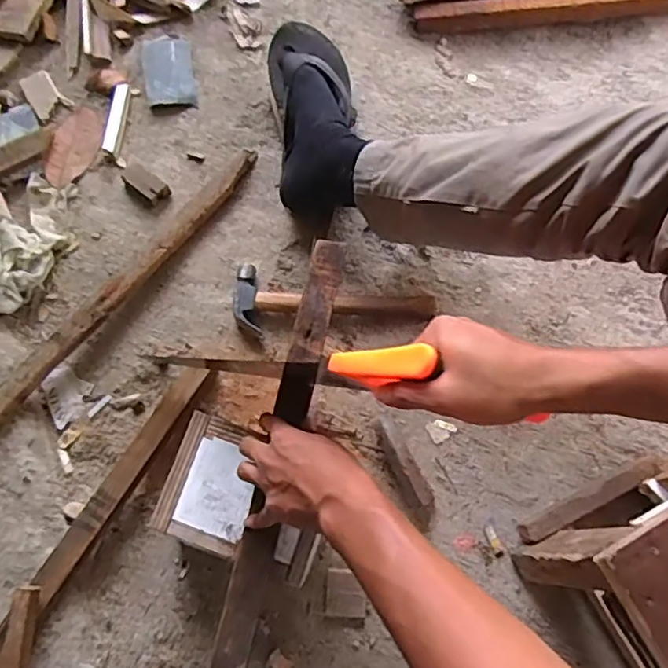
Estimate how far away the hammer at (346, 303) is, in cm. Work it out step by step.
Edges: (235, 281), (432, 316)
Physical span across the line of sight ≈ 24.6 cm
Span in the image = √((432 - 235)² + (316 - 281)²) = 200 px
Focal length ≈ 610 px
Distance from the camera = focal length × physical span / span in the image = 610 × 24.6 / 200 = 75.0 cm
